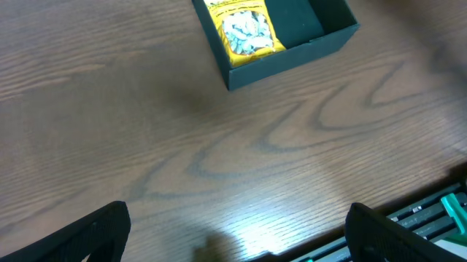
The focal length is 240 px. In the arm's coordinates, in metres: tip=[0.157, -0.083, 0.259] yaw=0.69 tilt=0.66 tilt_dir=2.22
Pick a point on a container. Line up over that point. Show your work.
Container: at (292, 55)
Going straight down, the gripper lands at: (227, 189)
Gap right in the picture: about 0.089 m
Gap up in the picture: about 0.192 m
Picture right, in the arm's axes = (cos(yaw), sin(yaw)) = (cos(0.69), sin(0.69)) = (0.771, 0.637)
Picture up, in the arm's axes = (-sin(yaw), cos(yaw)) = (-0.637, 0.771)
Move = gap right * picture right + gap up * picture up = 0.089 * (0.771, 0.637) + 0.192 * (-0.637, 0.771) = (-0.054, 0.205) m
Target = tip + move = (0.157, -0.083) + (-0.054, 0.205) = (0.103, 0.122) m
Length of the move = sqrt((-0.054)^2 + 0.205^2) = 0.212 m
Lined up already (within 0.02 m)? 0.212 >= 0.02, so no
